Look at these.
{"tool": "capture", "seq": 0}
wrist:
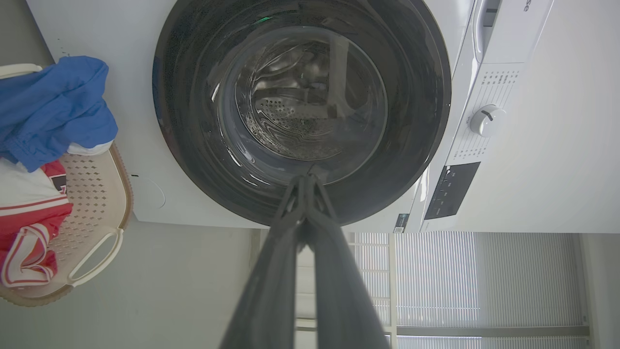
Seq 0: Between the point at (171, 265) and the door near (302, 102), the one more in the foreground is the door near (302, 102).
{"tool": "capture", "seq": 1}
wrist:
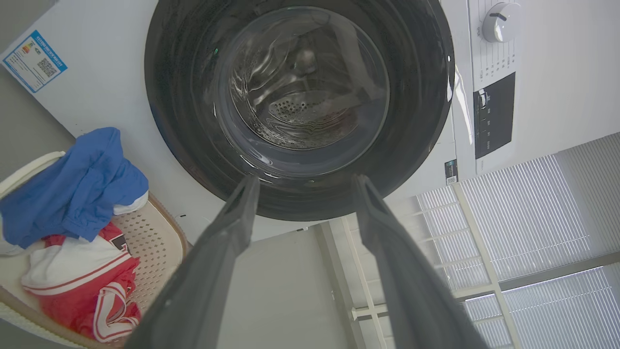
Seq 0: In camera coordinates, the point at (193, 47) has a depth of thirty-six centimetres.
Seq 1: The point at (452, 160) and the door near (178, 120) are fifty-four centimetres apart.
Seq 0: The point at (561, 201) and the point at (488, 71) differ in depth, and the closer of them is the point at (488, 71).
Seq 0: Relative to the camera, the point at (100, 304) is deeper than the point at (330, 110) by nine centimetres.
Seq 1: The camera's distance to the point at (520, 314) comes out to one hundred fifty-nine centimetres.
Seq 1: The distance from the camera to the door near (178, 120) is forty-two centimetres.
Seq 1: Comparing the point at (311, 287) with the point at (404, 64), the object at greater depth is the point at (311, 287).
